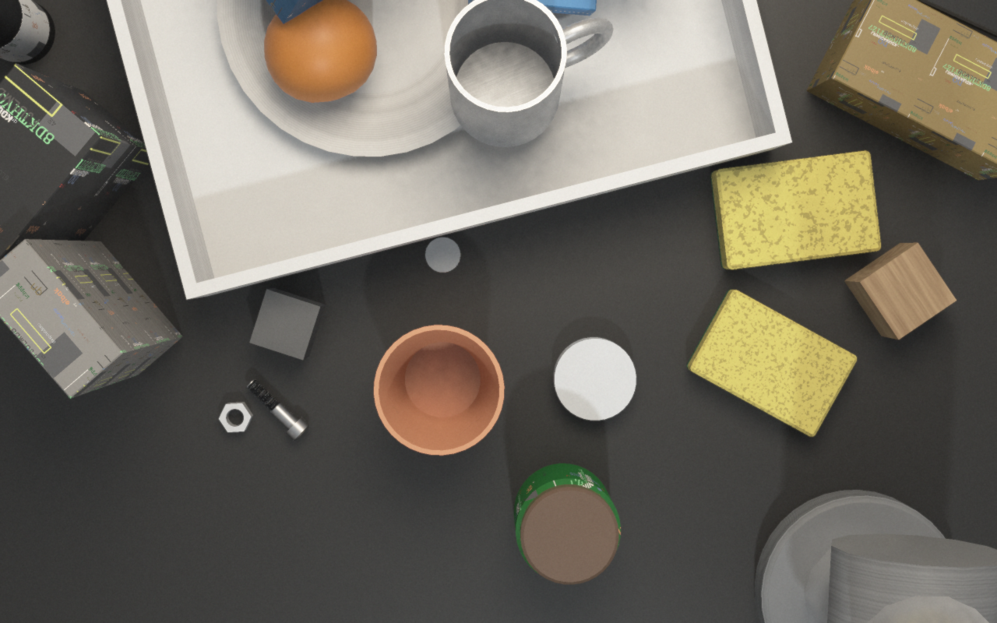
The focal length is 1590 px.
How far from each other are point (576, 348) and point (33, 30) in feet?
1.357

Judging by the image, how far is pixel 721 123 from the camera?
109.0 centimetres

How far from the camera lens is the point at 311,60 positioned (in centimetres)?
101.2

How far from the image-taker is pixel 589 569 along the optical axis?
1004mm

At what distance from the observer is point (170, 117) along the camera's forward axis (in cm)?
108.4

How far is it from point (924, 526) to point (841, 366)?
0.395 feet

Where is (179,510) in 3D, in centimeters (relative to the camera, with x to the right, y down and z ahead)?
(-22.0, 13.7, 110.0)

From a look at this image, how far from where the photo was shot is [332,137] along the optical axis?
3.519ft

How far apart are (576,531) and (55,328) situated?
1.118 ft

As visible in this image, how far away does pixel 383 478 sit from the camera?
1.100m

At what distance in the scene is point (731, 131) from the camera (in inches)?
42.94

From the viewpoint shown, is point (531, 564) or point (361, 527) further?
point (361, 527)

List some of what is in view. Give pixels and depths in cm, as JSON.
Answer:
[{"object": "coin", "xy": [442, 255], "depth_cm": 109.3}, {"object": "nut", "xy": [229, 424], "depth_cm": 109.0}]

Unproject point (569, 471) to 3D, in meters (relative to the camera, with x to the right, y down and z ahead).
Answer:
(0.047, 0.106, 1.055)

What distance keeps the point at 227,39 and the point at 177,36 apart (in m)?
0.041

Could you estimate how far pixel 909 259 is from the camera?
1052mm

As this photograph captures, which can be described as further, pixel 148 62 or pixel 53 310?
pixel 148 62
